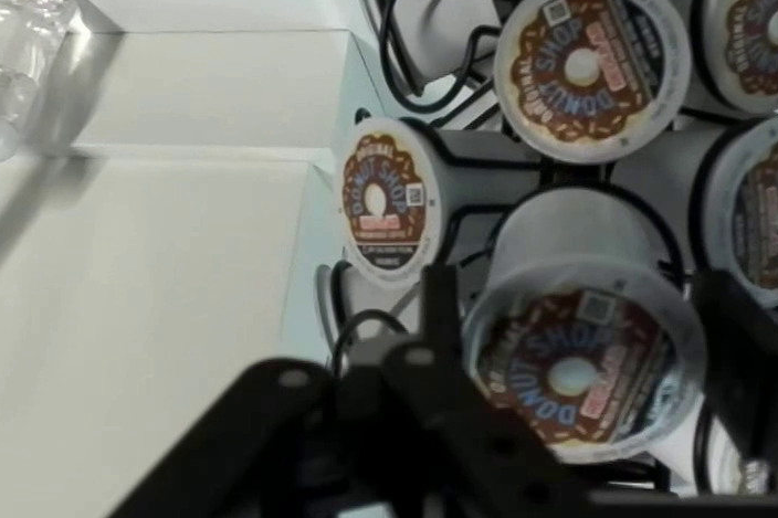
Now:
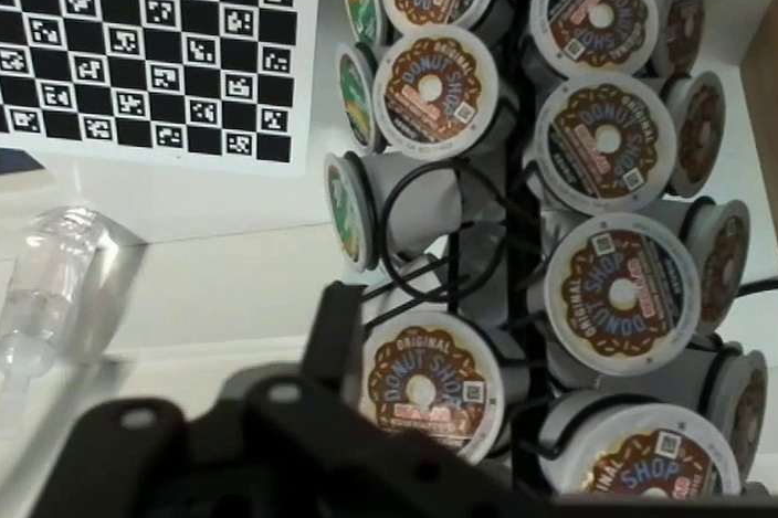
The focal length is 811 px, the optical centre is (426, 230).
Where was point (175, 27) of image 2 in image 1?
out of view
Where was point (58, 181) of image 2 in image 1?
out of view
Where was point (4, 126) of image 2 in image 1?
out of view
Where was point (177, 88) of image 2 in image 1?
out of view
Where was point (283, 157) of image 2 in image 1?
out of view
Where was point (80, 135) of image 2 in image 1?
out of view
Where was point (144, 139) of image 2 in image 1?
out of view
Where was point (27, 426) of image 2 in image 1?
out of view
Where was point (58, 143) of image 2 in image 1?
out of view
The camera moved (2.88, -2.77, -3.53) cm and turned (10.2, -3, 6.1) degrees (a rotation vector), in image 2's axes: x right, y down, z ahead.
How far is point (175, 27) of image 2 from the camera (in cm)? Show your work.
Match in image 1: out of view, so can't triangulate
Estimated depth: about 42.5 cm
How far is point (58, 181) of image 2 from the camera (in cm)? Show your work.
Match in image 1: out of view, so can't triangulate
Estimated depth: about 64.7 cm
